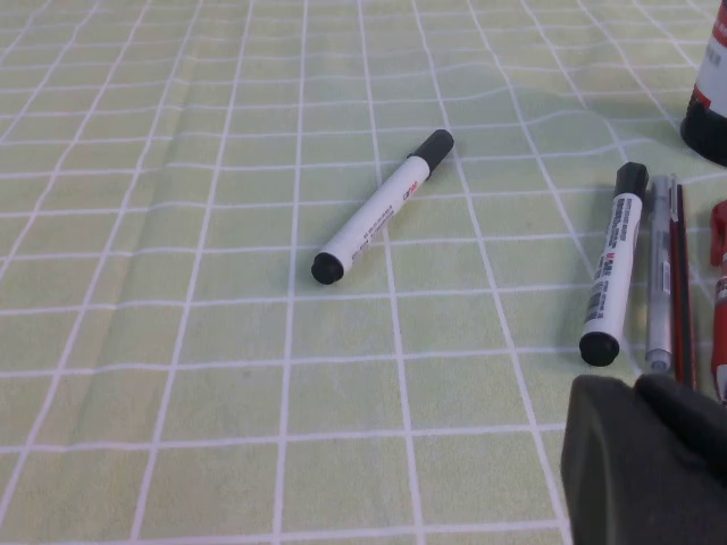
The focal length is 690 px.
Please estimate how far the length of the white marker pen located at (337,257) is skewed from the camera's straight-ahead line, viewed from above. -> 30 degrees
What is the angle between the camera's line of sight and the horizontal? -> 40 degrees
